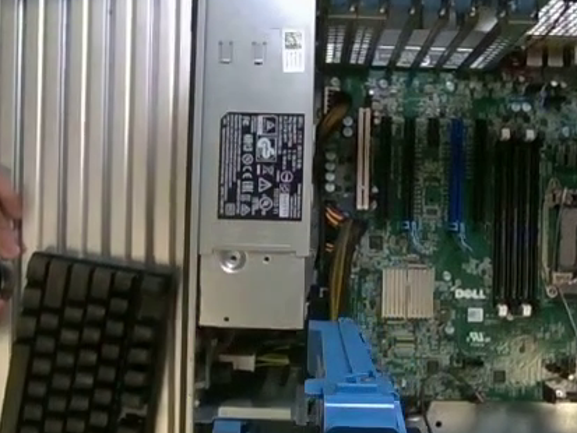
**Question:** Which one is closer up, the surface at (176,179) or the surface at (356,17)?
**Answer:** The surface at (356,17)

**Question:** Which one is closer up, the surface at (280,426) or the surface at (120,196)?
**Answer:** The surface at (280,426)

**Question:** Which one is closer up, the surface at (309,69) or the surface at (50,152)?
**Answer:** The surface at (309,69)

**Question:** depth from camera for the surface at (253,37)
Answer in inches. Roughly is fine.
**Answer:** About 13 inches

